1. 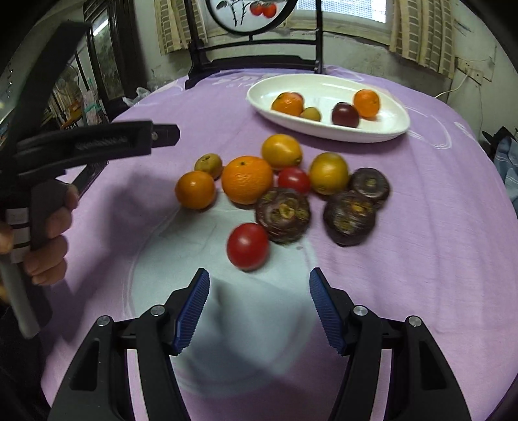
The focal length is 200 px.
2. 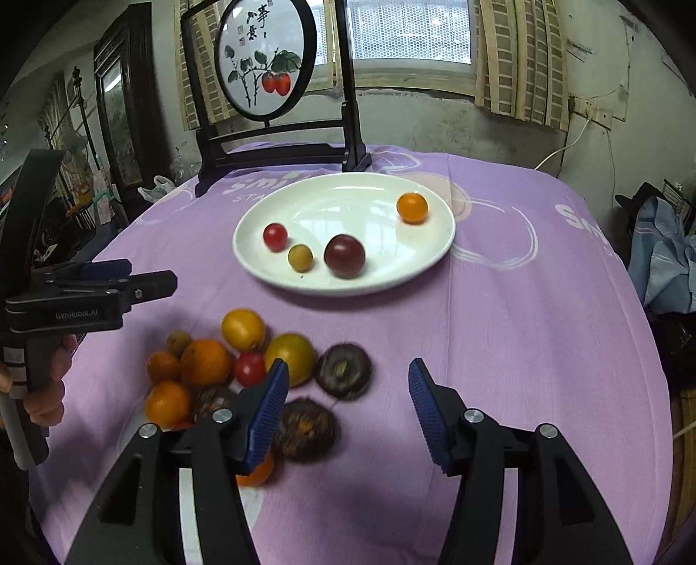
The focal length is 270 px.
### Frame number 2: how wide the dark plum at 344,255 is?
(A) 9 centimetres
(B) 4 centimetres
(B)

